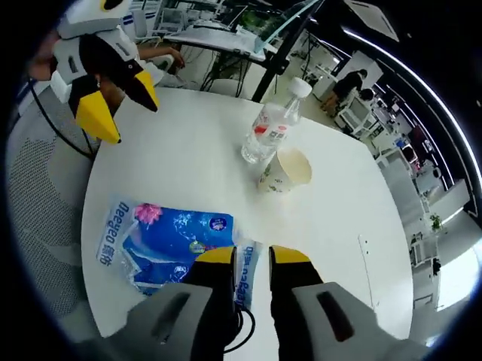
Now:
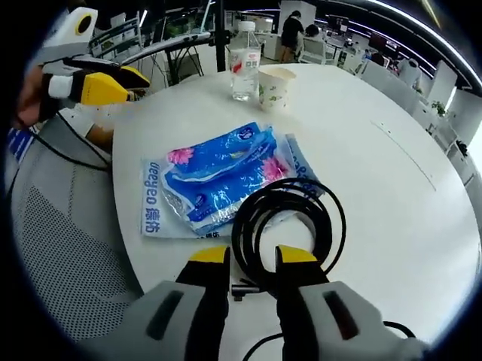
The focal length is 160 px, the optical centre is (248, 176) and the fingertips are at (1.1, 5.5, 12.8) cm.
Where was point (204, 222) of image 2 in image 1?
[147, 284]
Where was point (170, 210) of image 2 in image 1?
[121, 266]
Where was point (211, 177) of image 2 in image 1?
[161, 262]
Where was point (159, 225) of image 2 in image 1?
[111, 261]
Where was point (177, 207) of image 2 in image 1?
[127, 268]
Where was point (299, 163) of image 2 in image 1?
[246, 277]
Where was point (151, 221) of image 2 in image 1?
[105, 255]
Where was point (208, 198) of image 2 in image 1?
[154, 272]
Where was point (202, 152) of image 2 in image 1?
[169, 220]
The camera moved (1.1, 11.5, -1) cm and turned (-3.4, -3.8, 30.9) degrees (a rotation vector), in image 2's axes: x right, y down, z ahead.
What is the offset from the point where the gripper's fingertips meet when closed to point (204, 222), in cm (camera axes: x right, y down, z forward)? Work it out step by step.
Same point in image 1: (147, 284)
Lens distortion: too large to triangulate
Depth: about 14.2 cm
Right of the camera: about -4.1 cm
Down from the camera: about 4.4 cm
Offset = (right, down, depth) - fingertips = (-4.1, 4.4, 14.2) - (1.1, 5.5, 12.8) = (-5.2, -1.1, 1.4) cm
Between the fingers? no
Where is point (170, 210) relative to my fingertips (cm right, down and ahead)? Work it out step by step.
Same point in image 1: (121, 266)
Lens distortion: too large to triangulate
Depth: about 15.4 cm
Right of the camera: about -8.4 cm
Down from the camera: about 3.8 cm
Offset = (right, down, depth) - fingertips = (-8.4, 3.8, 15.4) - (1.1, 5.5, 12.8) = (-9.5, -1.7, 2.6) cm
Between the fingers? no
